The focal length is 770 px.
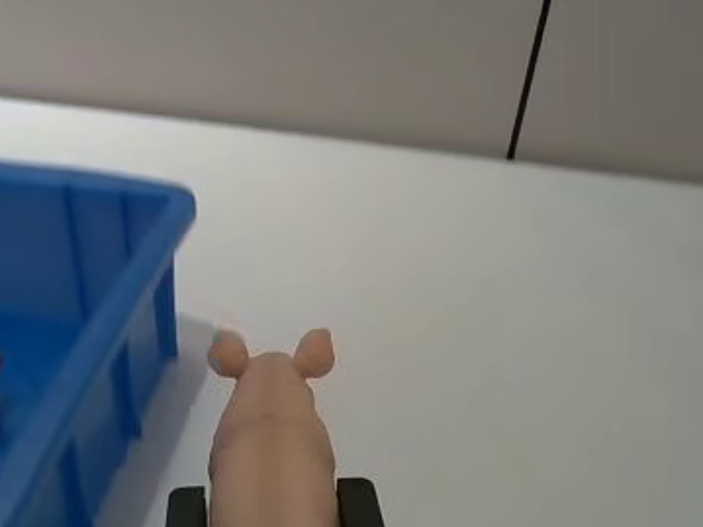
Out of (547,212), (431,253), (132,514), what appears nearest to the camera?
(132,514)

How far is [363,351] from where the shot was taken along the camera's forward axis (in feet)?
1.124

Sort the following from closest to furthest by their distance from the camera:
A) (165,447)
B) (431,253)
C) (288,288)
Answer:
(165,447) < (288,288) < (431,253)

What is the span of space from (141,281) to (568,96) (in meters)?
0.330

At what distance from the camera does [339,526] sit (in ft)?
0.507

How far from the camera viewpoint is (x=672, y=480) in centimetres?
30.0

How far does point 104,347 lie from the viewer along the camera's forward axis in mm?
220

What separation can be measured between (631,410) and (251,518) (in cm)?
22.5

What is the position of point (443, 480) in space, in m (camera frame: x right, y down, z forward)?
(0.033, 0.081, 0.287)

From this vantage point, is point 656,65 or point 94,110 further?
point 94,110

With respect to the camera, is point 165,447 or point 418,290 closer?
point 165,447

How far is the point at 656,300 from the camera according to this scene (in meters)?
0.396

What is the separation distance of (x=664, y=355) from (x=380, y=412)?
137 mm

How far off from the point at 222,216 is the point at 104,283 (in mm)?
117

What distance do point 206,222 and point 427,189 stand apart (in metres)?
0.134

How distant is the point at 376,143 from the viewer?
522 millimetres

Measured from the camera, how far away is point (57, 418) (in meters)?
0.193

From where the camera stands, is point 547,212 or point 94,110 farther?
point 94,110

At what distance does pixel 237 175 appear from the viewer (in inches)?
18.27

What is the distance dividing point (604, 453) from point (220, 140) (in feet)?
1.003

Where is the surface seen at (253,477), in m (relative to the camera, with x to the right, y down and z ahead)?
(-0.020, 0.044, 0.156)

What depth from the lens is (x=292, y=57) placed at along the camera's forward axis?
499 millimetres

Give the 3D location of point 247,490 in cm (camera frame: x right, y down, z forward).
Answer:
(-2.1, 4.6, 15.4)
